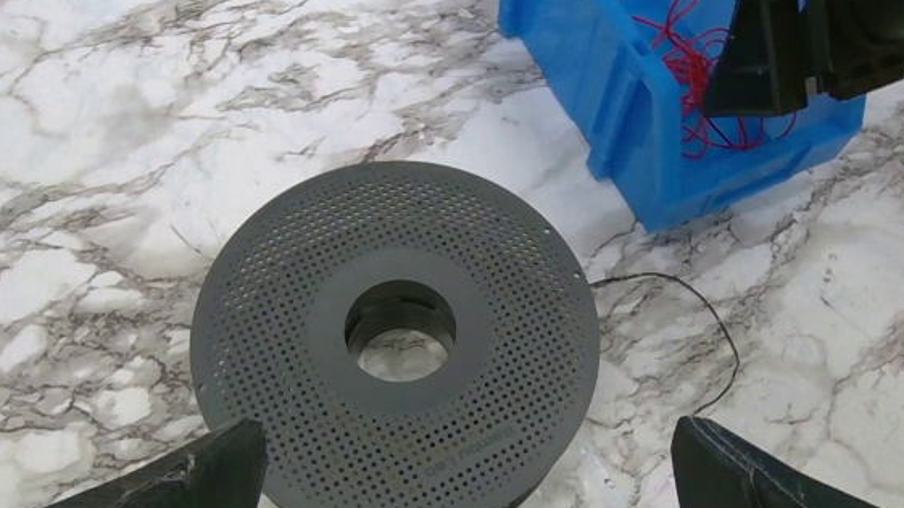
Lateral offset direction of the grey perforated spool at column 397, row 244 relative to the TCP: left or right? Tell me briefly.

Left, as far as I can tell.

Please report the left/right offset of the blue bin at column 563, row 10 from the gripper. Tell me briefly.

46 mm to the right.

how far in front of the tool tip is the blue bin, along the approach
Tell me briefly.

About 354 mm along the axis.

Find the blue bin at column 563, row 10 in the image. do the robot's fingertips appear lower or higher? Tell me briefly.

In the image, the robot's fingertips appear lower than the blue bin at column 563, row 10.

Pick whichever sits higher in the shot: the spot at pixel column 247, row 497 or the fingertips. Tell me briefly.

In the shot, the fingertips appear higher than the spot at pixel column 247, row 497.

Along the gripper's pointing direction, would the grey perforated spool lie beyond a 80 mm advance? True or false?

true

